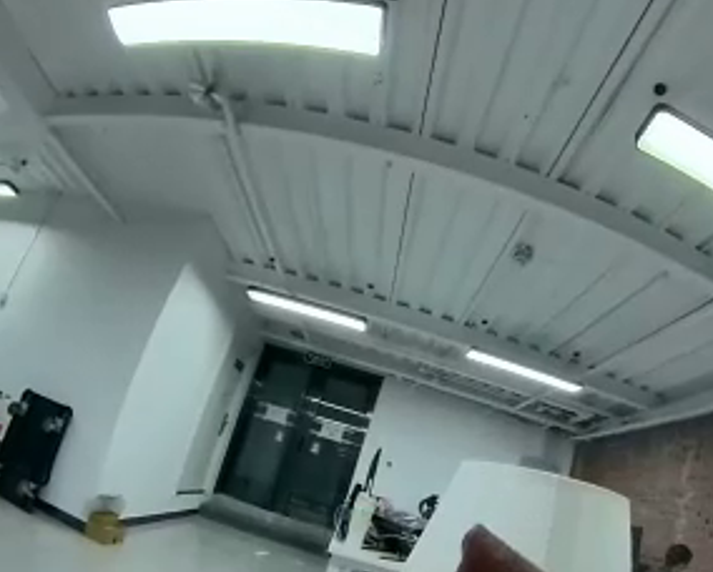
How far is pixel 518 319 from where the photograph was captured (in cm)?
328.5

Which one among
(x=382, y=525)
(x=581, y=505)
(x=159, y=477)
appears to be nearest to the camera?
(x=581, y=505)

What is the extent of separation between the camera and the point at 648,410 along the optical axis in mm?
3239

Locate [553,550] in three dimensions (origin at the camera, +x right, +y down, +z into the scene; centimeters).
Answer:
(12.0, 15.4, 17.0)

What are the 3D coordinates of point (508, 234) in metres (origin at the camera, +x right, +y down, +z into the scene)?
(1.004, -0.381, 2.510)

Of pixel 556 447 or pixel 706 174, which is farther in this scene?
pixel 556 447

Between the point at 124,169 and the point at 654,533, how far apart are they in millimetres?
5827

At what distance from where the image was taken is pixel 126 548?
2.264 meters

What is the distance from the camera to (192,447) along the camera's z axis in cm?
367.7

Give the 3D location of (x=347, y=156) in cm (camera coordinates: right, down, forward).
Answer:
(-5.9, -80.7, 244.4)

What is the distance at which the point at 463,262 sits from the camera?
292.2 cm

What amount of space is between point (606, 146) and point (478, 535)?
2143mm

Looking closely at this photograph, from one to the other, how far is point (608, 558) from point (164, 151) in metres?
3.305

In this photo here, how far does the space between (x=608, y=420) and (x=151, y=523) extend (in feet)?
17.149

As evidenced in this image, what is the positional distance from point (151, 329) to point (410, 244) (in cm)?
213.7

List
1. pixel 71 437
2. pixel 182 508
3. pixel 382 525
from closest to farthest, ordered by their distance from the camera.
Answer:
pixel 382 525 < pixel 71 437 < pixel 182 508

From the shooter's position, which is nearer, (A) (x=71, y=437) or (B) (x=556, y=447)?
(A) (x=71, y=437)

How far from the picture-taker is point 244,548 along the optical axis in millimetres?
3200

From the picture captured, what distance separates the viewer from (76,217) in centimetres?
344.5

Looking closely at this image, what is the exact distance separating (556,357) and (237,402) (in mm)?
3624

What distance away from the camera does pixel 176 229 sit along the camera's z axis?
336.1 cm

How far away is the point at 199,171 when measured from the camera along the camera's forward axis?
2927 millimetres

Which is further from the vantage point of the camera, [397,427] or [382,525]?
[397,427]
